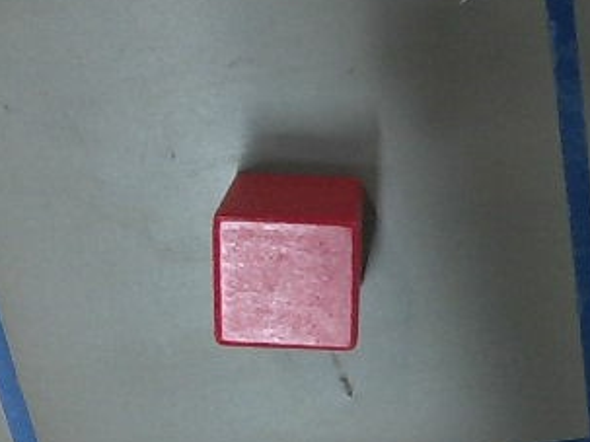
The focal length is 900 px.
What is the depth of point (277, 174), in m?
0.342
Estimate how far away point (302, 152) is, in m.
0.340
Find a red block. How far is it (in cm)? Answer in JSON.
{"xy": [285, 228], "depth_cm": 29.8}
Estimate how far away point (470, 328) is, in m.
0.363
